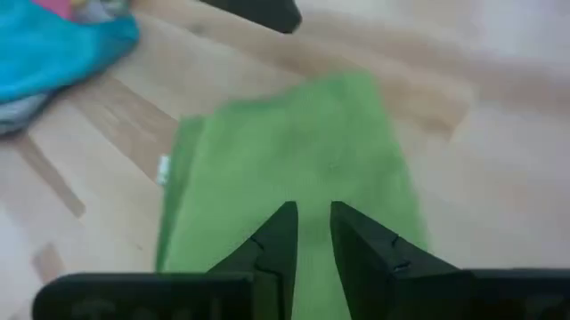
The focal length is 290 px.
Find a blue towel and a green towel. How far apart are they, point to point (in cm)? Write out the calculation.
Blue towel: pixel (56, 50), depth ≈ 28.0 cm
Green towel: pixel (299, 146), depth ≈ 19.1 cm
Gap across the image ≈ 25.4 cm
Depth gap = 28.0 - 19.1 = 8.9 cm
Total distance = √(gap across the image² + depth gap²) = √(25.4² + 8.9²) = 26.9 cm
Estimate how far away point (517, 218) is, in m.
0.143
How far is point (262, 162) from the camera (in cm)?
19.0
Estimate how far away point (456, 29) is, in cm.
22.6
